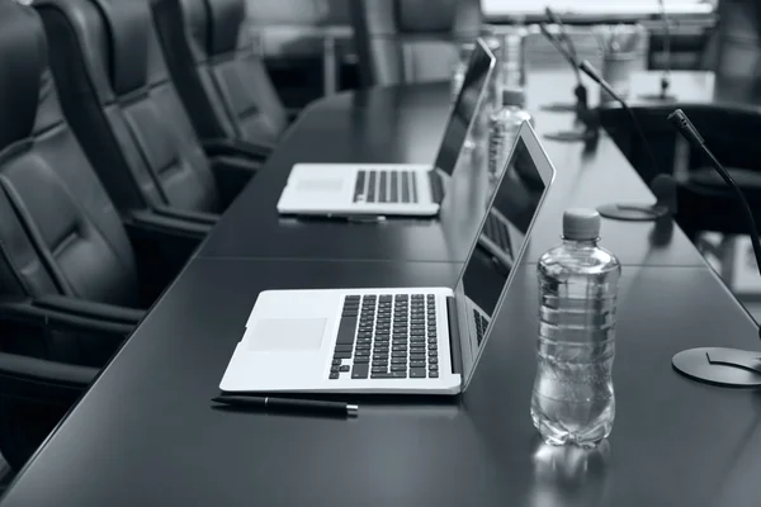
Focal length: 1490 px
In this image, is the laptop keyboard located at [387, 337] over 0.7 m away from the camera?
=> yes
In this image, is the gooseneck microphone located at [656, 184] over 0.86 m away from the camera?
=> yes
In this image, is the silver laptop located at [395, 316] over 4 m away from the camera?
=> no
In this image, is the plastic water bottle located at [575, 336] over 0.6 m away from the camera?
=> yes
